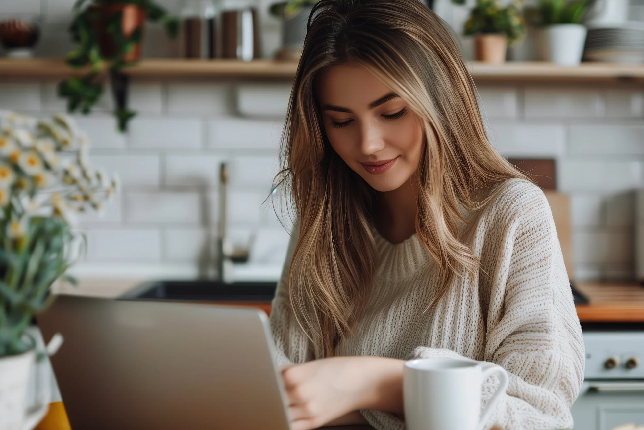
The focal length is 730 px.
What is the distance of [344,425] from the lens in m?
0.98

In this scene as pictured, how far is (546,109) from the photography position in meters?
2.66

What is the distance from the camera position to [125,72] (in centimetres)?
257

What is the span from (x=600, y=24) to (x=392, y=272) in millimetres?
1525

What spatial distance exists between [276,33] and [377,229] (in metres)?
1.41

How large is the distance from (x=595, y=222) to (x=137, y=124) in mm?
1715

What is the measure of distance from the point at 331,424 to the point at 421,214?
427 mm

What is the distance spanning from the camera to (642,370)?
203 centimetres

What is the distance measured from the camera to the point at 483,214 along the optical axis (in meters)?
1.21

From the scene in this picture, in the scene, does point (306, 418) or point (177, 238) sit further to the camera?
point (177, 238)

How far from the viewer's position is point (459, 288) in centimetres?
122

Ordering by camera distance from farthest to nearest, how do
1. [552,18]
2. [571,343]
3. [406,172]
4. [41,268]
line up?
[552,18] > [406,172] > [571,343] > [41,268]

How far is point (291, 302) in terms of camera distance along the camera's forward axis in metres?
1.36

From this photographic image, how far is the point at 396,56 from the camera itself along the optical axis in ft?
3.76

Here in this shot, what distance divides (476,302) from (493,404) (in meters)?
0.40

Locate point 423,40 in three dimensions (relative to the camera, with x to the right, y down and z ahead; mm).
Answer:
(165, -282, 1184)

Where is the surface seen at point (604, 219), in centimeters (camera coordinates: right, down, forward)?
(103, 2, 266)

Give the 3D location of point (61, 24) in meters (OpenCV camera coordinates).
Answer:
(-0.94, -0.69, 2.69)

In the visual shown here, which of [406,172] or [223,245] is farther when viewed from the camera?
[223,245]

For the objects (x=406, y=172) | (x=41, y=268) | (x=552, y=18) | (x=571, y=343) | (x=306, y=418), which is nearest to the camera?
(x=41, y=268)

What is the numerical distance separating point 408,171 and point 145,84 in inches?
67.1

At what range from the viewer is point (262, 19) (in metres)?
2.67

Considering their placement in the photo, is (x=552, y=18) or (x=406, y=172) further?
(x=552, y=18)
